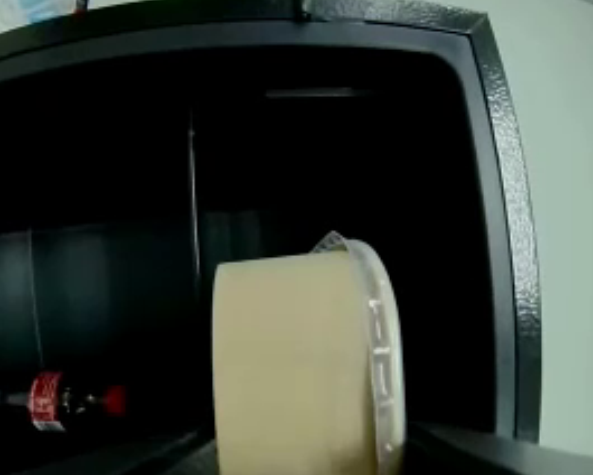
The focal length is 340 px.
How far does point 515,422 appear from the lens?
15.4cm

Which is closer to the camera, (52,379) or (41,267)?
(52,379)

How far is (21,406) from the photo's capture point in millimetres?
260

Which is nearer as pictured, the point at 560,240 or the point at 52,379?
the point at 52,379

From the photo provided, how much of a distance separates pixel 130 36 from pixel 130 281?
0.342 metres

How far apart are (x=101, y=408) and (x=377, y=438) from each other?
31.6 cm

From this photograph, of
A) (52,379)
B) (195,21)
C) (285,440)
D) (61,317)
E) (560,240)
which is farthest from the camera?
(560,240)

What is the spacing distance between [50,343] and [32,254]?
0.419ft

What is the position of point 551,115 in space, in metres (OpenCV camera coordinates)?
(0.730, -0.361, 0.811)

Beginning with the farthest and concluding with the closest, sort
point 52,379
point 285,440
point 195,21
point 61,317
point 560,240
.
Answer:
point 560,240 → point 61,317 → point 52,379 → point 195,21 → point 285,440

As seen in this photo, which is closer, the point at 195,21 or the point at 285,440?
the point at 285,440

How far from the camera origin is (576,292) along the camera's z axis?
78.5 centimetres

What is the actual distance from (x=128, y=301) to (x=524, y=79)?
1090 mm

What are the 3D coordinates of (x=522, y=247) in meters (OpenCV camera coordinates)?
(0.121, 0.004, 0.161)

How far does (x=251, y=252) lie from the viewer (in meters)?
0.443

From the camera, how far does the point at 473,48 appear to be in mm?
169

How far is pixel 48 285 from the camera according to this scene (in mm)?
403

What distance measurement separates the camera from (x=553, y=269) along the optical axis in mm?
779

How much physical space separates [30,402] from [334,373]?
1.133 feet

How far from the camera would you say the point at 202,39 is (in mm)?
149

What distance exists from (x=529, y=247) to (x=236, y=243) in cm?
34.6

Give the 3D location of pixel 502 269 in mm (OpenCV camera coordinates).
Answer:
(108, 16, 160)

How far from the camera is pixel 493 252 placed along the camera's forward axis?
16.0cm
